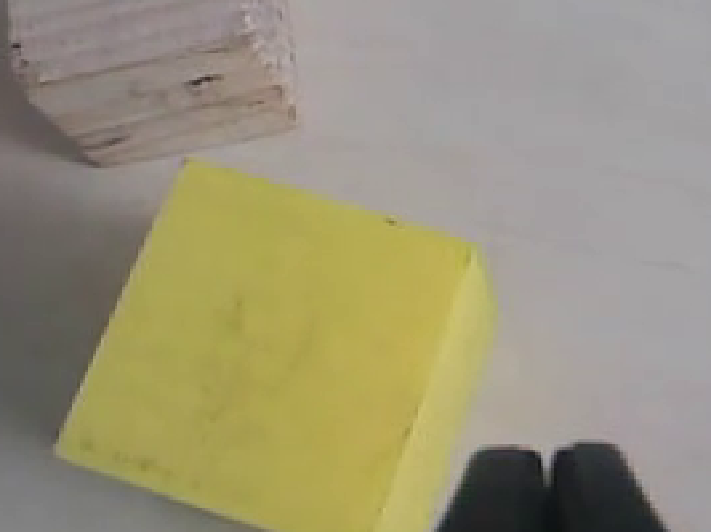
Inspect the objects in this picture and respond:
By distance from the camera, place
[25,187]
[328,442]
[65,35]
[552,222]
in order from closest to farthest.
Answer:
[328,442] → [65,35] → [552,222] → [25,187]

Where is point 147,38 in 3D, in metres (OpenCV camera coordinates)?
(-0.042, -0.047, 0.275)

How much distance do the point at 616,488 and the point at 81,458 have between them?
154 millimetres

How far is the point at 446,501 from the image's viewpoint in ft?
0.938

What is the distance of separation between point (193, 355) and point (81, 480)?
2.94 inches

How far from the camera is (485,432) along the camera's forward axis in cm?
29.1

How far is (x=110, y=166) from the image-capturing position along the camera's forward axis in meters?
0.323

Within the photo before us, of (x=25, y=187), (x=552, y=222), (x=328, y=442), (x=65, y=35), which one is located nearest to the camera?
(x=328, y=442)

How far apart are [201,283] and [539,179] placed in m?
0.093

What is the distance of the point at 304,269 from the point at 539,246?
0.246 feet

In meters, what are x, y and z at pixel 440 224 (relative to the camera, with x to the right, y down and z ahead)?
(0.020, -0.010, 0.305)

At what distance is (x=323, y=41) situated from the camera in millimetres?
323

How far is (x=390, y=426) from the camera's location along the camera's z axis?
0.769ft

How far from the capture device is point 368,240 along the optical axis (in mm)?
244

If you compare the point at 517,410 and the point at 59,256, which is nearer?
the point at 517,410

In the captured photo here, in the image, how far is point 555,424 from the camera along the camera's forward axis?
0.947 feet

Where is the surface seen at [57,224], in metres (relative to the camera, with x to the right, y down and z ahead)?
(-0.069, -0.010, 0.322)

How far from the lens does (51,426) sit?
30.9cm

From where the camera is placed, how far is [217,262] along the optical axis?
0.248 meters

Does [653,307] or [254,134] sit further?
[254,134]

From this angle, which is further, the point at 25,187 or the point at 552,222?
the point at 25,187

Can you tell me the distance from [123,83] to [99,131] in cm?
2.3

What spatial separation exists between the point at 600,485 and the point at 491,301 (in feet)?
0.568
